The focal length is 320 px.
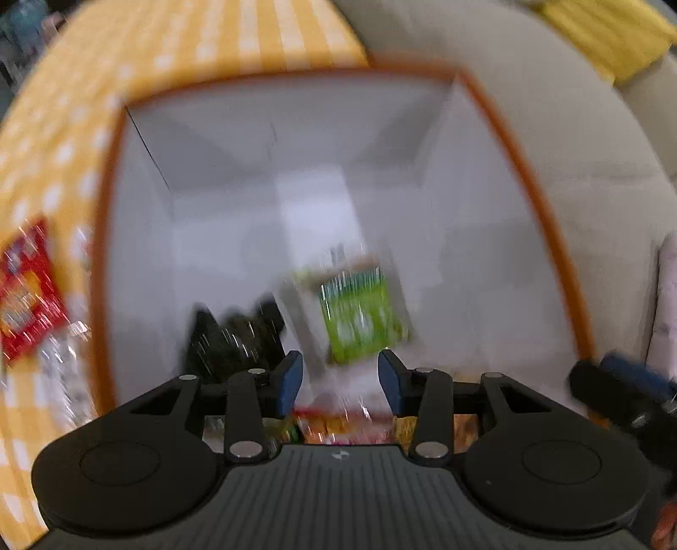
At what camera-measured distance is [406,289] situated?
22.8 centimetres

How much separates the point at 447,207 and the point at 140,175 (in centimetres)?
21.6

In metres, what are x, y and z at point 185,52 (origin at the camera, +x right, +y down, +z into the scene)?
(-0.197, -0.294, 0.285)

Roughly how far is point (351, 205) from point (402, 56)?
1.585 feet

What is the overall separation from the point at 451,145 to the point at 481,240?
0.072 metres

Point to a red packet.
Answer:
(30,291)

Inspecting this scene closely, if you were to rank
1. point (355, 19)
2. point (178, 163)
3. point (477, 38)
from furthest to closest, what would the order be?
point (355, 19)
point (477, 38)
point (178, 163)

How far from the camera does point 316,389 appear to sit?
20.1cm

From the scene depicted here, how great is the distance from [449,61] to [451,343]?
1.548ft

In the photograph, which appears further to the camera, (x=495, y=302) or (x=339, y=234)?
(x=339, y=234)

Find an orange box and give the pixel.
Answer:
[550,236]

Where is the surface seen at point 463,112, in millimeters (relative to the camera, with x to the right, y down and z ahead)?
(82, -113, 175)

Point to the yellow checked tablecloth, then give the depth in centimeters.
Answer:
(253, 33), 30.7 centimeters

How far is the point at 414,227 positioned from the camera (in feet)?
0.794

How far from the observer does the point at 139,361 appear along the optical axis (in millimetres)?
124

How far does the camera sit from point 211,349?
163 mm

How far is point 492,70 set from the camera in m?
0.381

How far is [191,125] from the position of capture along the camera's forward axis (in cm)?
16.4

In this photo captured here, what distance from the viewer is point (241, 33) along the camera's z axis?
30.6 centimetres

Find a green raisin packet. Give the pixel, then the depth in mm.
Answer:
[360, 317], 191 mm

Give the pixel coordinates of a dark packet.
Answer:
(237, 338)

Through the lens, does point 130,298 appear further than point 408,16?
No
